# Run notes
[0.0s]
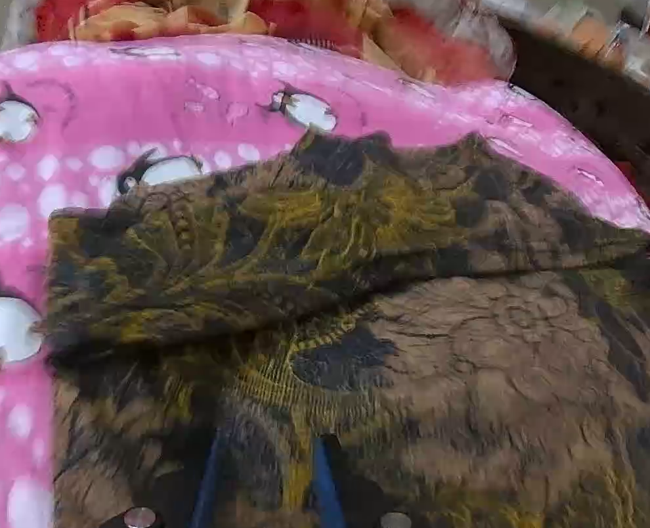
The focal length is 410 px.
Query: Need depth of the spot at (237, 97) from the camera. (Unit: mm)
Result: 253
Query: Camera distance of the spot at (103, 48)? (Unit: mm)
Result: 229
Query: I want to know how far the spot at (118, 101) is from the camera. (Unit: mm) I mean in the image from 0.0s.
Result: 211
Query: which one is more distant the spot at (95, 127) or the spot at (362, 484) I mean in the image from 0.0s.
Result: spot at (95, 127)
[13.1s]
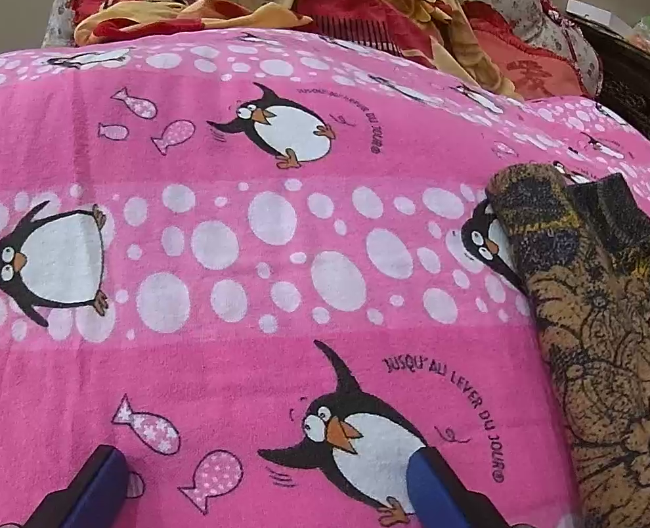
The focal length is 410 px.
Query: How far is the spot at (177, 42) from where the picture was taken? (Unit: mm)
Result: 225
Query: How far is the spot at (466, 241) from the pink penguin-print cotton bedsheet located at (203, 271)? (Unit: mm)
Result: 106
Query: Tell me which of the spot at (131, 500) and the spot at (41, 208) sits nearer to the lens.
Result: spot at (131, 500)
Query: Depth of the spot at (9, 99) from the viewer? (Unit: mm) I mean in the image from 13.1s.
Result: 143
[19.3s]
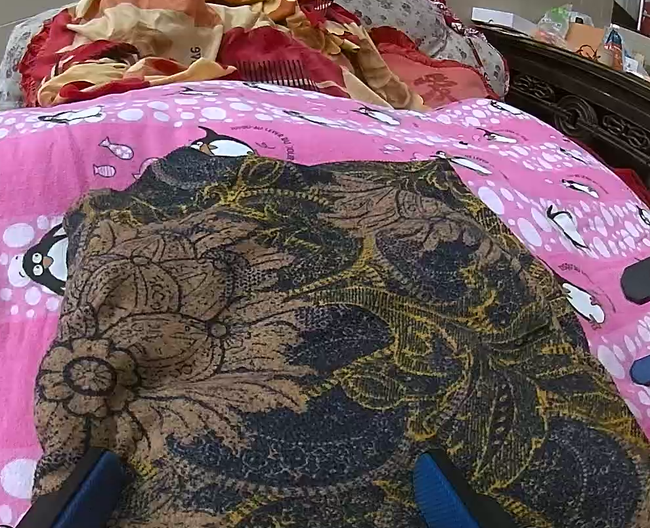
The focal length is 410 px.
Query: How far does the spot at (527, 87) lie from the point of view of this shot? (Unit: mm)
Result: 1168
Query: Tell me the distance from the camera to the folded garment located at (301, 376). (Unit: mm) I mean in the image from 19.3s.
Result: 130
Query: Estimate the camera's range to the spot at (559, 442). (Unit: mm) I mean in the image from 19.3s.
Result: 104
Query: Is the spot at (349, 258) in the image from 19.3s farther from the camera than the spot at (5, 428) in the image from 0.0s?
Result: Yes
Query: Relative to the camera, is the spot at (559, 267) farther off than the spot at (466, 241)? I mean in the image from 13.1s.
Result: No
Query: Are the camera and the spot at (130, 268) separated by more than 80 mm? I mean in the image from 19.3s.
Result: Yes
